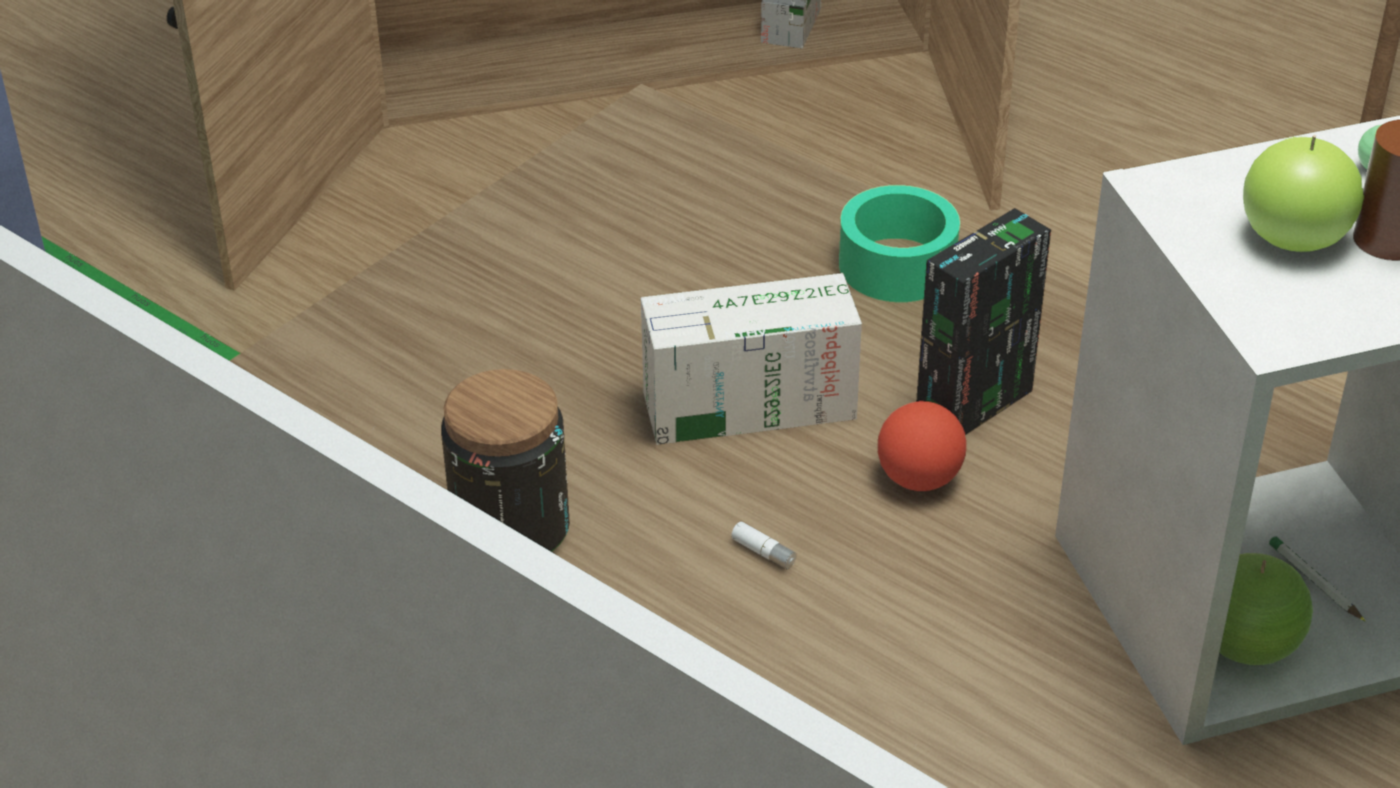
What's the distance to the jar at column 509, row 452 from the camera position in meters?

about 1.59 m

Please determine whether the point at column 299, row 125 is closer to the camera than the pencil at column 1315, row 577. Yes or no?

no

How far is the battery at column 764, row 545 from where the picture was taken in meters?

about 1.66 m

